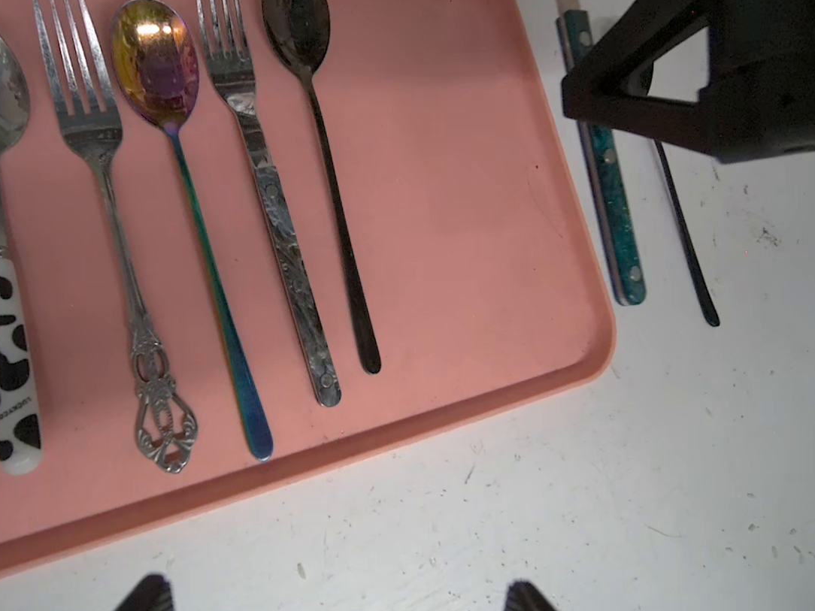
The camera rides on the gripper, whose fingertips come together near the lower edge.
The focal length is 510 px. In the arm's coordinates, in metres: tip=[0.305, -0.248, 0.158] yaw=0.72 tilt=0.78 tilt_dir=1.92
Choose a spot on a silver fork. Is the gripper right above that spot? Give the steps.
Silver fork: pixel (223, 39)
Spot straight below the gripper: (236, 512)
Offset right in the image ≈ -0.018 m
Offset up in the image ≈ 0.226 m
Image right, in the arm's axes = (cos(yaw), sin(yaw)) = (cos(0.72), sin(0.72)) = (0.752, 0.659)
Image up, in the arm's axes = (-sin(yaw), cos(yaw)) = (-0.659, 0.752)
Move = offset right × image right + offset up × image up = -0.018 × (0.752, 0.659) + 0.226 × (-0.659, 0.752) = (-0.162, 0.158) m
New position = tip + move = (0.305, -0.248) + (-0.162, 0.158) = (0.143, -0.090) m
Length of the move = √((-0.162)² + 0.158²) = 0.226 m
Lined up (within 0.02 m)? 0.226 ≥ 0.02, so no
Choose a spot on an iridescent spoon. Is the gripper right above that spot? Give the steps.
Iridescent spoon: pixel (153, 55)
Spot straight below the gripper: (236, 512)
Offset right in the image ≈ -0.051 m
Offset up in the image ≈ 0.196 m
Image right, in the arm's axes = (cos(yaw), sin(yaw)) = (cos(0.72), sin(0.72)) = (0.752, 0.659)
Image up, in the arm's axes = (-sin(yaw), cos(yaw)) = (-0.659, 0.752)
Move = offset right × image right + offset up × image up = -0.051 × (0.752, 0.659) + 0.196 × (-0.659, 0.752) = (-0.168, 0.114) m
New position = tip + move = (0.305, -0.248) + (-0.168, 0.114) = (0.137, -0.134) m
Length of the move = √((-0.168)² + 0.114²) = 0.203 m
Lined up (within 0.02 m)? 0.203 ≥ 0.02, so no
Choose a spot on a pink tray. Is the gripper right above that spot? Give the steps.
Pink tray: pixel (489, 302)
Spot straight below the gripper: (236, 512)
Offset right in the image ≈ 0.139 m
Offset up in the image ≈ 0.103 m
Image right, in the arm's axes = (cos(yaw), sin(yaw)) = (cos(0.72), sin(0.72)) = (0.752, 0.659)
Image up, in the arm's axes = (-sin(yaw), cos(yaw)) = (-0.659, 0.752)
Move = offset right × image right + offset up × image up = 0.139 × (0.752, 0.659) + 0.103 × (-0.659, 0.752) = (0.037, 0.169) m
New position = tip + move = (0.305, -0.248) + (0.037, 0.169) = (0.342, -0.079) m
Length of the move = √(0.037² + 0.169²) = 0.173 m
Lined up (within 0.02 m)? 0.173 ≥ 0.02, so no
